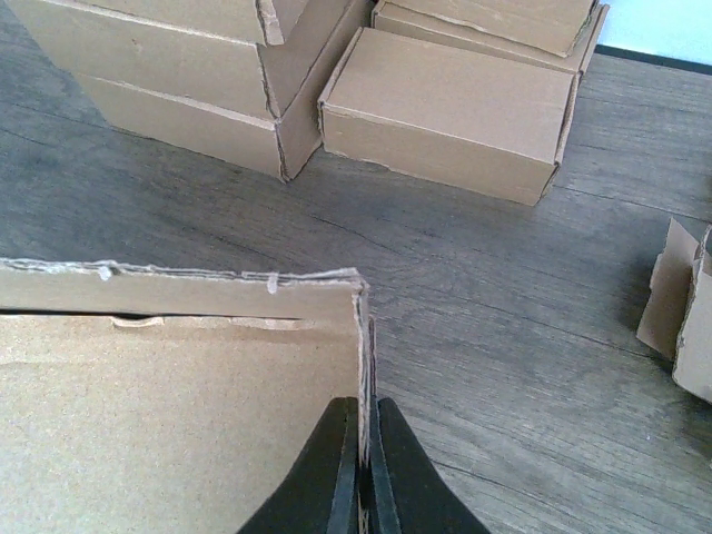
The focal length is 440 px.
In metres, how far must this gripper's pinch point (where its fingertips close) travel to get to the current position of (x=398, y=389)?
0.20

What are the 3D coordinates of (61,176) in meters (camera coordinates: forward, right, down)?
(0.368, -0.250, -0.078)

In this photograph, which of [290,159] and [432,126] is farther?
[290,159]

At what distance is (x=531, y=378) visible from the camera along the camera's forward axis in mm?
289

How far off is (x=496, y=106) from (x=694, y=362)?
211mm

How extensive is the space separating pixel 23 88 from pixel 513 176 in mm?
458

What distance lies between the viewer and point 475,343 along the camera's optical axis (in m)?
0.30

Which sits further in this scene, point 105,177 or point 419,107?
point 105,177

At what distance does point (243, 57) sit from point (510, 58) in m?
0.22

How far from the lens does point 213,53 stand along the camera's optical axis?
26.6 cm

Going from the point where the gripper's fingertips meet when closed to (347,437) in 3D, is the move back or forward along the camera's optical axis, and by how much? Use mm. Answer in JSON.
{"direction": "back", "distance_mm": 20}

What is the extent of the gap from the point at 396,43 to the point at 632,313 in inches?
10.77

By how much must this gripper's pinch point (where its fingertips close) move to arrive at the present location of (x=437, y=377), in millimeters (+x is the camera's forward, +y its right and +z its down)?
(196, 55, 40)

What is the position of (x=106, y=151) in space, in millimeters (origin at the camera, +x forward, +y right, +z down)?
(378, -218, -101)

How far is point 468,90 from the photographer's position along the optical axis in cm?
32.9

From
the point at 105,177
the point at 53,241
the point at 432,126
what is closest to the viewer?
the point at 432,126

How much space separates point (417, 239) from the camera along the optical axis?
0.34m

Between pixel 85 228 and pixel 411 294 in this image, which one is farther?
pixel 85 228

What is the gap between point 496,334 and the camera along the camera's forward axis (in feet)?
0.99

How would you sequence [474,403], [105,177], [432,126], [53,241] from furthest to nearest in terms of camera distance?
[105,177] → [53,241] → [432,126] → [474,403]

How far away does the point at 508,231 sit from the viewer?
1.104 ft

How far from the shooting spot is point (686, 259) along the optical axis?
294 mm

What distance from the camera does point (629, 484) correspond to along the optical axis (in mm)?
260

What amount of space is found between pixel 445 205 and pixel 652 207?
0.17 metres

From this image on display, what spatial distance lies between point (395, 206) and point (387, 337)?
10.8 centimetres

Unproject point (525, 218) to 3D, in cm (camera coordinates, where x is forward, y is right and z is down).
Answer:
(34.1, 13.5, -3.8)

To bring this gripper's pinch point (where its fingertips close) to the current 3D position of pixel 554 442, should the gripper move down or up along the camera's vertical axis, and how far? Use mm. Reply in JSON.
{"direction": "down", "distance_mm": 76}
